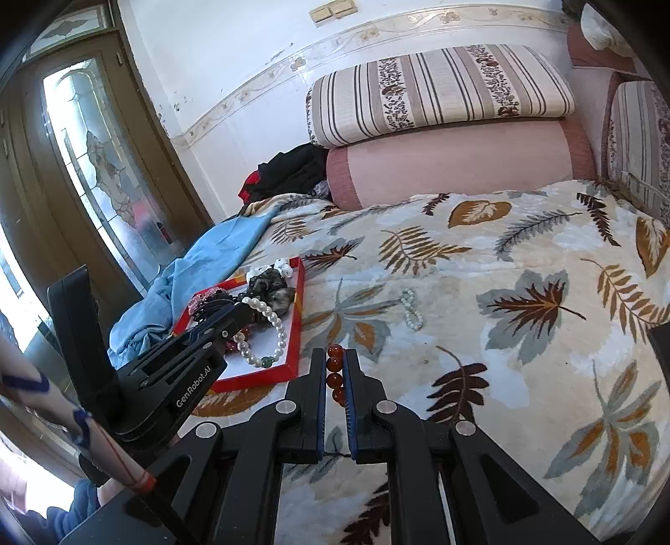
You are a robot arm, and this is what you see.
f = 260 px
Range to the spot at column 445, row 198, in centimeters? Roughly 54.7 cm.
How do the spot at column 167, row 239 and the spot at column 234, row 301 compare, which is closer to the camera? The spot at column 234, row 301.
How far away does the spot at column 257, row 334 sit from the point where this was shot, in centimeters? Roughly 38.1 cm.
